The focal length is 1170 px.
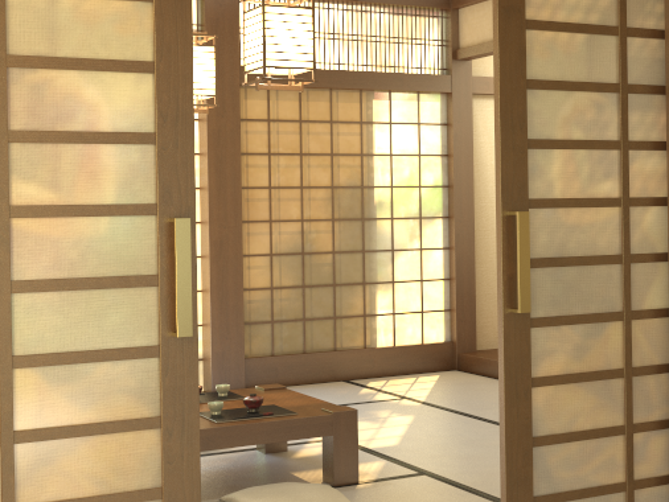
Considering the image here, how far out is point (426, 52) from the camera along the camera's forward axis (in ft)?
30.5

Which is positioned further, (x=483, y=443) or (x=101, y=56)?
(x=483, y=443)

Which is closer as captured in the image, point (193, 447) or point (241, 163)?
point (193, 447)

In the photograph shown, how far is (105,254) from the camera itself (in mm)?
2967

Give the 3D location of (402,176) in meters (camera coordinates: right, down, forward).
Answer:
(0.54, -0.59, 9.23)

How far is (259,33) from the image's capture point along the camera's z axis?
462cm

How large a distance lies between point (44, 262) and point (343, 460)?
115 inches

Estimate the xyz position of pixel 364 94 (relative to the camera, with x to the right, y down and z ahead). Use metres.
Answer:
(0.23, -1.22, 9.07)

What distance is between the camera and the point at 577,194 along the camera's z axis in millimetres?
3576

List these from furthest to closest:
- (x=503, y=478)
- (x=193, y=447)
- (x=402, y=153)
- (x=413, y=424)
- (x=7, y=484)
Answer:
(x=402, y=153) > (x=413, y=424) > (x=503, y=478) > (x=193, y=447) > (x=7, y=484)

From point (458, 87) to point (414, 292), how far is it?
168 cm

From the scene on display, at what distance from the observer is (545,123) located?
3.52m

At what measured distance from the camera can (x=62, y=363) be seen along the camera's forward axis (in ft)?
9.61

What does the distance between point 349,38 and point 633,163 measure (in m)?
5.57

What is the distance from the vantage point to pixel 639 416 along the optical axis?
3699 mm

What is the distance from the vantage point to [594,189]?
3.60 m

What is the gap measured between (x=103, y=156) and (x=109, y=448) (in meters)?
0.73

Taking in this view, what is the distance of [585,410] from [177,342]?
4.36 feet

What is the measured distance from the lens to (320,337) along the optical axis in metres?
8.97

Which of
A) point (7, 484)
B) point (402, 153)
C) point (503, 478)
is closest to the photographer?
point (7, 484)

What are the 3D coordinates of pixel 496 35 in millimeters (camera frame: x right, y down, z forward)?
(480, -642, 3437)

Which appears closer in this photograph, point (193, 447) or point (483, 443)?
point (193, 447)

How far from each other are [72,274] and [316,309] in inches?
238
